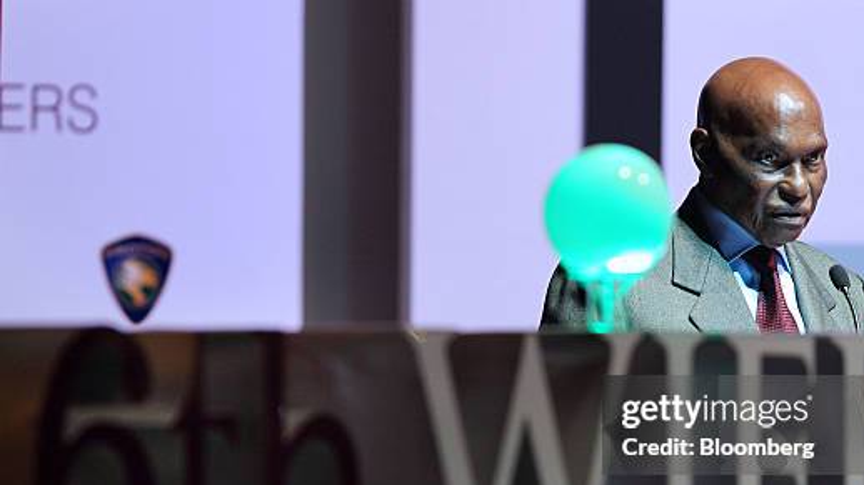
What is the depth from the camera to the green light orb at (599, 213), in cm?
803.8
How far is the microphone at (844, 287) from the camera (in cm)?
872.7
